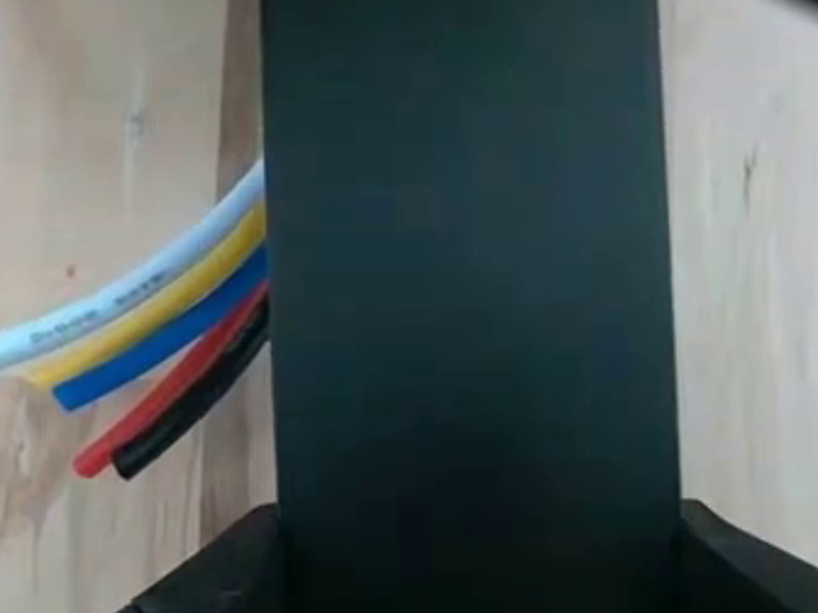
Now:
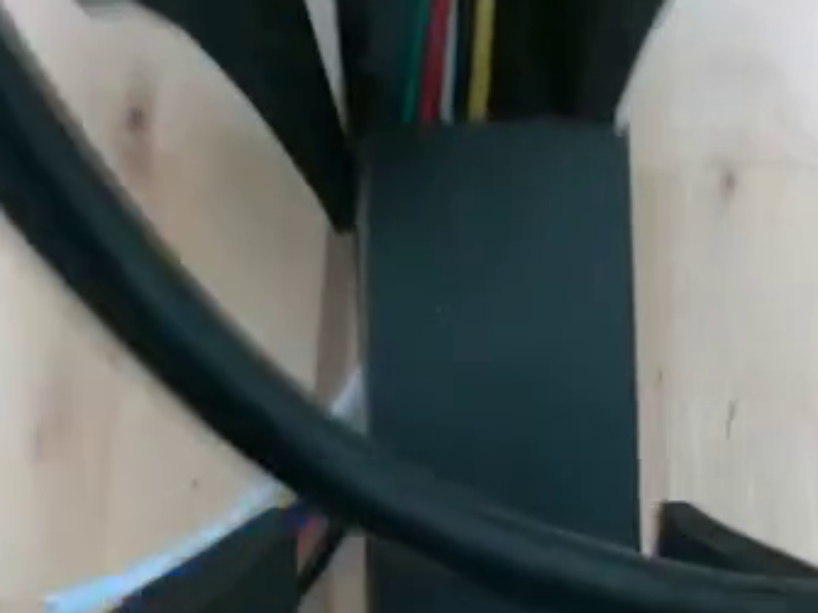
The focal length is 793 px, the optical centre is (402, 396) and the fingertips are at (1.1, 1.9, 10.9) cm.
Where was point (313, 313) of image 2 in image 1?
[214, 55]
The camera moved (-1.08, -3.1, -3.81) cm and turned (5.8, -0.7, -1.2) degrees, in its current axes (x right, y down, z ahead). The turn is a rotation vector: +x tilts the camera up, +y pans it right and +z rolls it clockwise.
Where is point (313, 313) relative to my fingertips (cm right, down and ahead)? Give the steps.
In image 1: (214, 55)
Lens distortion: small
With the camera's turn undone = (214, 55) rotated by (-5.8, 0.7, 1.2) degrees = (237, 144)
Parallax in y = 144 - 313 = -169 px
Pixels from centre = 144 - 396 = -252 px
Depth = (focal length × move down - pixels from centre × move ahead) / parallax = (793 × (-3.1) - (-252) × (-3.81)) / (-169) = (-2458.3 - 960.12) / (-169) = -3418.42 / (-169) = 20.2 cm
Right of the camera = (x - centre x) × depth / focal length = (313 - 402) × 20.2 / 793 = -2.3 cm
Down from the camera = (y - centre y) × depth / focal length = (313 - 396) × 20.2 / 793 = -2.1 cm
Offset = (right, down, depth) - fingertips = (-2.3, -2.1, 20.2) - (1.1, 1.9, 10.9) = (-3.4, -4.0, 9.3) cm
Would closing now pinch that exact spot? no
